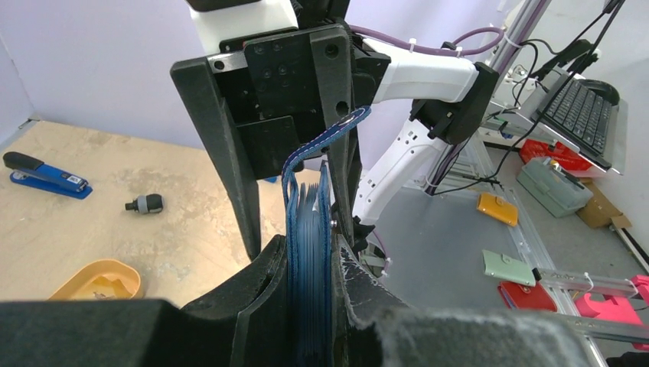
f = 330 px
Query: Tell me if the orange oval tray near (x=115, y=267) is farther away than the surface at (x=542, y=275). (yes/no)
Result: no
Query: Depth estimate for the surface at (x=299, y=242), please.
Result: 11.2 cm
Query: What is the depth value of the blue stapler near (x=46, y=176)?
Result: 63.3 cm
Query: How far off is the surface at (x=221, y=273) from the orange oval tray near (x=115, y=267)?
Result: 17.5 cm
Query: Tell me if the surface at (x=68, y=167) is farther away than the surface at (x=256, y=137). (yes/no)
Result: yes
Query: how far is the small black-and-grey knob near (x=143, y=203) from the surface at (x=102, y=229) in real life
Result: 8.5 cm
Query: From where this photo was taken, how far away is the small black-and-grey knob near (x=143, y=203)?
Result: 64.8 cm
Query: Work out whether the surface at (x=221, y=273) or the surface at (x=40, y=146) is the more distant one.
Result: the surface at (x=40, y=146)
